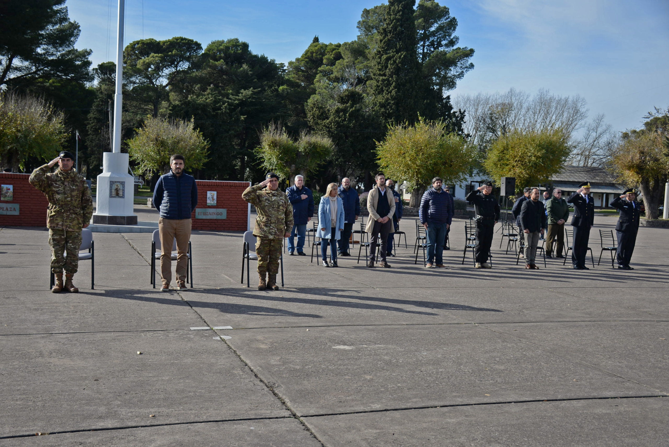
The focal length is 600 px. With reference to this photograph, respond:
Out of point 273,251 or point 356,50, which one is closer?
point 273,251

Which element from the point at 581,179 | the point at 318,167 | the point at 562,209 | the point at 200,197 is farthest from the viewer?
the point at 581,179

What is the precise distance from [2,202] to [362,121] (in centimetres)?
3623

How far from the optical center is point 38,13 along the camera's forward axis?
45.7m

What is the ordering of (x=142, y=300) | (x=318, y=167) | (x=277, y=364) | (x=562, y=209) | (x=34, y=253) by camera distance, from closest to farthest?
(x=277, y=364), (x=142, y=300), (x=34, y=253), (x=562, y=209), (x=318, y=167)

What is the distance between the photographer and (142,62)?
6262 centimetres

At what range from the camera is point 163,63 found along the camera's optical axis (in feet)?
209

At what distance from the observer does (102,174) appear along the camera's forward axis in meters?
20.4

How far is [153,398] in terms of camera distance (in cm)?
431

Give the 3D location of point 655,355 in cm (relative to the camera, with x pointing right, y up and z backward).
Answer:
(321, -133, -599)

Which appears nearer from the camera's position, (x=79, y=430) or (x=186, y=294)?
(x=79, y=430)

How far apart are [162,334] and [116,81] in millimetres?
15763

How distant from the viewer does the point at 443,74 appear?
60.6m

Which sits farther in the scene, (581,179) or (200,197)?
(581,179)

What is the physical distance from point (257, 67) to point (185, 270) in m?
52.6

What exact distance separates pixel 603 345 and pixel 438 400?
2.80m

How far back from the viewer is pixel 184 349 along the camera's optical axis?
5590 mm

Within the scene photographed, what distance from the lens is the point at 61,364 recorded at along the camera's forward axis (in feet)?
16.5

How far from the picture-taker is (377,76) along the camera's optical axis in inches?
2084

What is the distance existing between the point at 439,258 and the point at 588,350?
666cm

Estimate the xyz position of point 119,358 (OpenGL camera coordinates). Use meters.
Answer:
(-1.89, -1.18, -5.25)

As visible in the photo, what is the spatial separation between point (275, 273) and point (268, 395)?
15.1ft

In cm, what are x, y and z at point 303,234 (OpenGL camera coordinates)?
(-74, -26, -1437)
